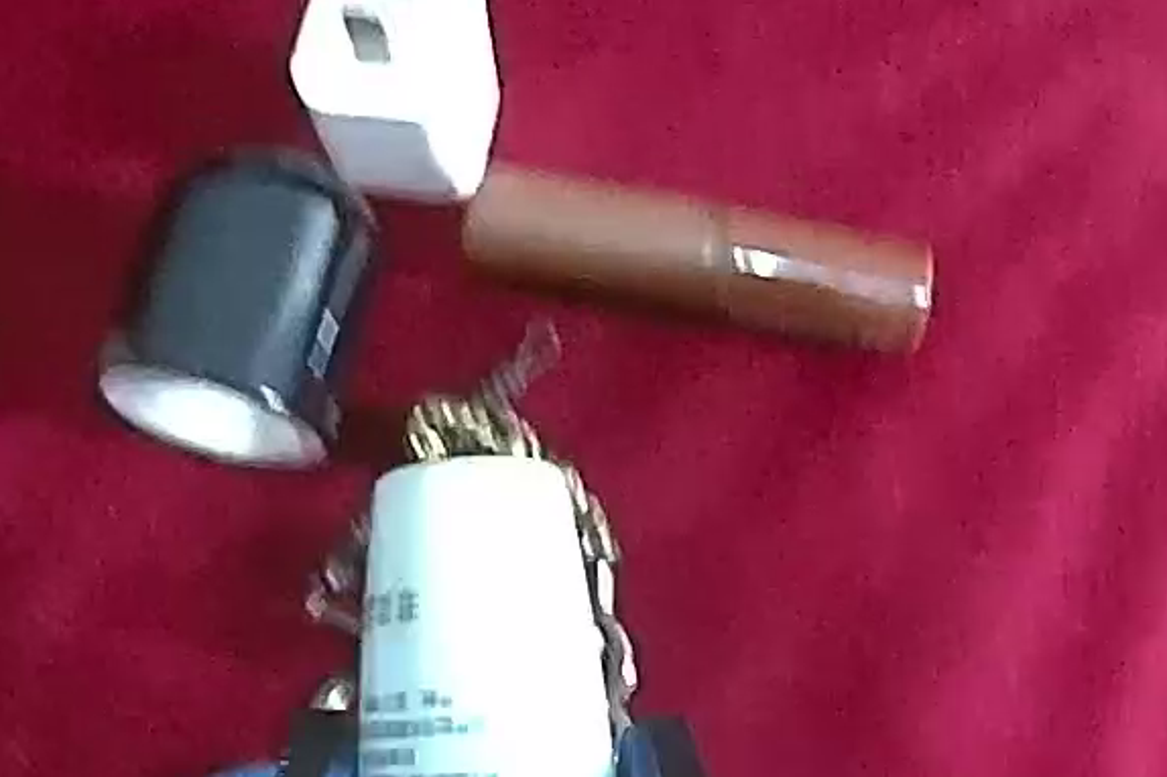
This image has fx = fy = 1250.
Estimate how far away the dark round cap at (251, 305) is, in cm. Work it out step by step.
True size ≈ 3.3 cm
Edges: (134, 276), (357, 332)
Apparent size = √((357 − 134)² + (332 − 276)²) = 230 px
Depth = focal length × true size / apparent size = 1250 × 3.3 / 230 = 17.9 cm
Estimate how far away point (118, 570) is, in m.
0.18
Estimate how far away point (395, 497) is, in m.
0.12
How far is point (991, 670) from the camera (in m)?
0.17
